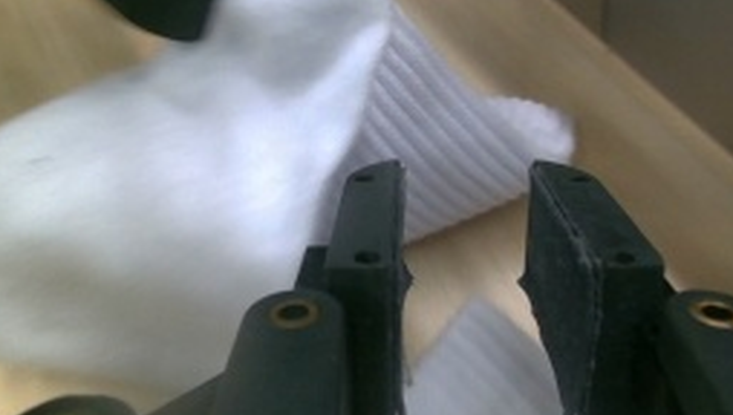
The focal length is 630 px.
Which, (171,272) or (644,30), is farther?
(644,30)

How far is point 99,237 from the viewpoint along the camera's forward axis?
0.388 ft

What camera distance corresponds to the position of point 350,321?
73mm

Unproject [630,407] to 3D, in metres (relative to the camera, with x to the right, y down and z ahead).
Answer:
(0.032, 0.024, 0.074)

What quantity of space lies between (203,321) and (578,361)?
70 mm

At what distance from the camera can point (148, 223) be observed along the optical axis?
0.377 ft

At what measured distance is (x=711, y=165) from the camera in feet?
0.467

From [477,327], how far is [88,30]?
0.175 m

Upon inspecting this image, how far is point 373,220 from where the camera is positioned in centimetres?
8.3

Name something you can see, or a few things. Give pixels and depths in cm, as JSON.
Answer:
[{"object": "socks", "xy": [160, 177], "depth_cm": 11.4}]

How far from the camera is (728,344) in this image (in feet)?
0.197

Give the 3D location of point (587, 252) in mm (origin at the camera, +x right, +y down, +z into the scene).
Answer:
(27, 5, 74)

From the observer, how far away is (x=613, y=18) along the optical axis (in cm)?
15.5

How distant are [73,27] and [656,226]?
0.668 feet

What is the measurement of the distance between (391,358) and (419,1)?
0.148 meters

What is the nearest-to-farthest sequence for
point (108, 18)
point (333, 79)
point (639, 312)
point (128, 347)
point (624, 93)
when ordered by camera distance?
point (639, 312) → point (333, 79) → point (128, 347) → point (624, 93) → point (108, 18)

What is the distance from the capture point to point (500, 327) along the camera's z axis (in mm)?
136

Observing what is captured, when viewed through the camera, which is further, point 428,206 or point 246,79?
point 428,206
